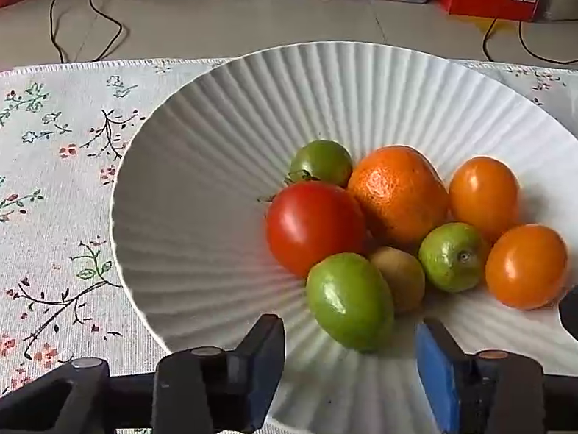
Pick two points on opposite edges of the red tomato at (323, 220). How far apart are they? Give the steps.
True span ≈ 3.8 cm
Edge pixels: (266, 244), (359, 205)
Span in pixels = √((359 − 266)² + (244 − 205)²) = 101 px
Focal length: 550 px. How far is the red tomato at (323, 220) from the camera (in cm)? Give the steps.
Distance = focal length × true span / span in pixels = 550 × 3.8 / 101 = 20.7 cm
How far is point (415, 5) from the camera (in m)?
1.176
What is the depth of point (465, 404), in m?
0.101
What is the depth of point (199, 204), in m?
0.212
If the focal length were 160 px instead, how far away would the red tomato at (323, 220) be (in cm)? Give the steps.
Distance = focal length × true span / span in pixels = 160 × 3.8 / 101 = 6.0 cm
